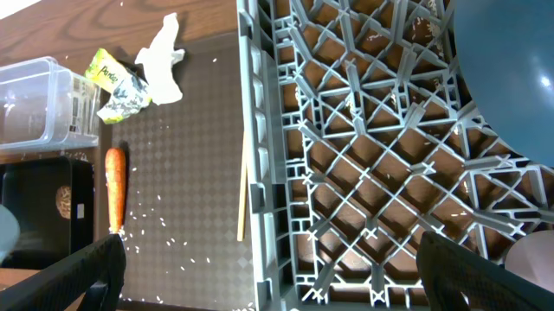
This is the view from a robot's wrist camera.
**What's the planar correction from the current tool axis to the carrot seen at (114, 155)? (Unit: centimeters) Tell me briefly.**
You'd move 25.7 cm to the left and 11.5 cm down.

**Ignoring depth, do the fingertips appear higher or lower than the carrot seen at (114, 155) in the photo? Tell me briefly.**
The fingertips are lower in the photo.

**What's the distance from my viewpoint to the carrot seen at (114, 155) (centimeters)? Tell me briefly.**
The depth is 44.5 cm.

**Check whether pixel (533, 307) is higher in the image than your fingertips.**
No.

